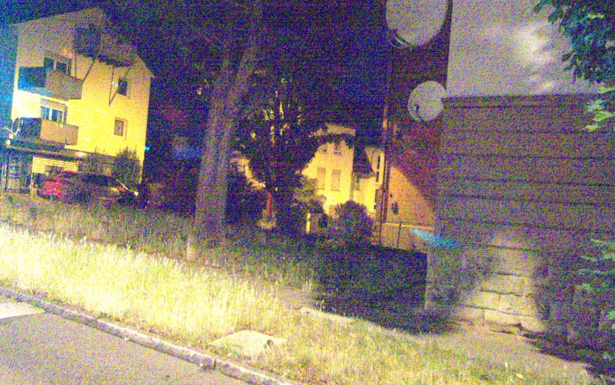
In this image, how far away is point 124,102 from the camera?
35.2m

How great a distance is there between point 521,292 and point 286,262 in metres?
4.61

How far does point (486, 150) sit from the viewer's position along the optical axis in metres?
7.34

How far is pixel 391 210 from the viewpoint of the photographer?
2244 cm

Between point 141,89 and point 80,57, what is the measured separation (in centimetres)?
561

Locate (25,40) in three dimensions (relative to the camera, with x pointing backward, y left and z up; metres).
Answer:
(-28.01, 15.66, 8.14)

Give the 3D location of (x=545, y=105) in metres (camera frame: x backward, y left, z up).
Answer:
(-7.11, -2.97, 1.05)

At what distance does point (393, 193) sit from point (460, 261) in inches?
605

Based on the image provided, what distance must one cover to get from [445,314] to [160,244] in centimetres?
580

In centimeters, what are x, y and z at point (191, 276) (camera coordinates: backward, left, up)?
(-820, 183, -126)

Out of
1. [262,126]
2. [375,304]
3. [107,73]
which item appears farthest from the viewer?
[107,73]

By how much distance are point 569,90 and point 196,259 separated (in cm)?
646

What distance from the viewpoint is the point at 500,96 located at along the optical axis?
24.2ft

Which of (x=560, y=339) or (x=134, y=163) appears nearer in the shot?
(x=560, y=339)

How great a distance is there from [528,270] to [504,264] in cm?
29

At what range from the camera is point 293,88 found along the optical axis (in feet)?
66.6

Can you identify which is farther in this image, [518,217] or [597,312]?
[518,217]

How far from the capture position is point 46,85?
27829 mm

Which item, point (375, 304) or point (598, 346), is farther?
point (375, 304)

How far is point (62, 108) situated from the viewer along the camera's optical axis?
30.8m

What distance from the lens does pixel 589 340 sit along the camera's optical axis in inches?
264

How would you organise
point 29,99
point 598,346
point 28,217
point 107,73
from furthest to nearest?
point 107,73 > point 29,99 > point 28,217 > point 598,346

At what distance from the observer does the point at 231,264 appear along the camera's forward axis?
957 cm
